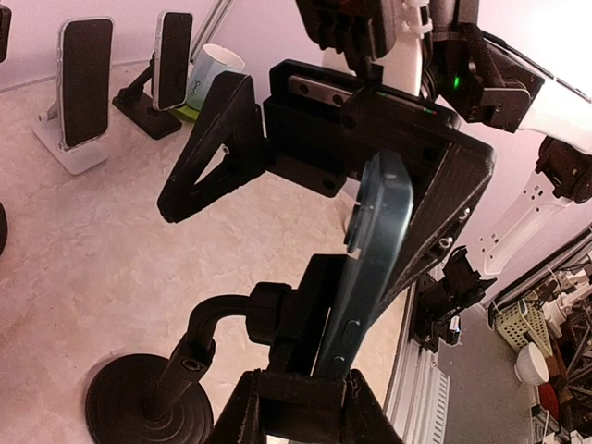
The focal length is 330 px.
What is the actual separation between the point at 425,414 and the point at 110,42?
2.130 ft

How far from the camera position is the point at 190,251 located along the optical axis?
0.37 m

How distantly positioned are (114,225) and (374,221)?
346 mm

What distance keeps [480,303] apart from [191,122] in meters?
0.81

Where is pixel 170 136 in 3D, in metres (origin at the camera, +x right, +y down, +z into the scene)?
(-0.201, -0.137, 0.482)

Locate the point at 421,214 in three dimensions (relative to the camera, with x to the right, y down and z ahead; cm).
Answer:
(4.6, -0.3, 11.5)

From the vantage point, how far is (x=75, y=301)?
0.829 ft

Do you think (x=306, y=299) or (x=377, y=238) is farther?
(x=306, y=299)

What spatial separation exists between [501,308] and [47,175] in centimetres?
97.6

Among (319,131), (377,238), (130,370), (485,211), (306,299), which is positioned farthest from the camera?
(485,211)

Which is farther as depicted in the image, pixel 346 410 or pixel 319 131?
pixel 319 131

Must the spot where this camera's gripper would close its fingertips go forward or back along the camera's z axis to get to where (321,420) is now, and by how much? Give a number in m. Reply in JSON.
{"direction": "back", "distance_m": 0.026}

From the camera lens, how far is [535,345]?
2.153ft

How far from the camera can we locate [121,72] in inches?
20.16

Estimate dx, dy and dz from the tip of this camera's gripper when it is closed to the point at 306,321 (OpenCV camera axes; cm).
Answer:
(0.2, -2.1, 0.1)

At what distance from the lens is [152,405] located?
8.08 inches

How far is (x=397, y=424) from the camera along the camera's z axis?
0.37 m

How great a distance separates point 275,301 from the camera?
4.42 inches

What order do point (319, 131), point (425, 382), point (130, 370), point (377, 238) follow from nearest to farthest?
point (377, 238), point (319, 131), point (130, 370), point (425, 382)

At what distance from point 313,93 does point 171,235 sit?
0.28m

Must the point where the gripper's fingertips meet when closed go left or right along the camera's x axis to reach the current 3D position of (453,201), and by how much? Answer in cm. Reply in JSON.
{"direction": "right", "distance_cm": 5.7}

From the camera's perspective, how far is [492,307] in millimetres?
737

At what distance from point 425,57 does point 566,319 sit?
150.3cm

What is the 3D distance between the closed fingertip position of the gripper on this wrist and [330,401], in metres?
0.02

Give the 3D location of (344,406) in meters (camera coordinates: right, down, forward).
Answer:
(0.012, 0.046, 0.073)

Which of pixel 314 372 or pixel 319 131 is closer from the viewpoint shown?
pixel 314 372

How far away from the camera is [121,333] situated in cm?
26.3
